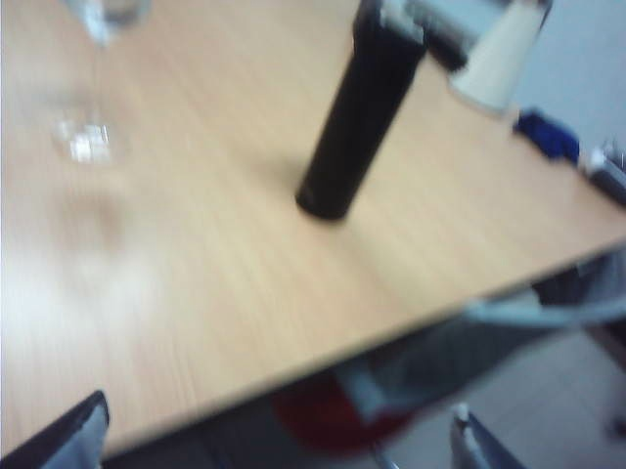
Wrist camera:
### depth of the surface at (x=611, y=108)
114.9cm.

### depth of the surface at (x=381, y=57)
37.0cm.

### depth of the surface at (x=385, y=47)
36.6cm.

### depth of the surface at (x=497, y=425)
127.7cm.

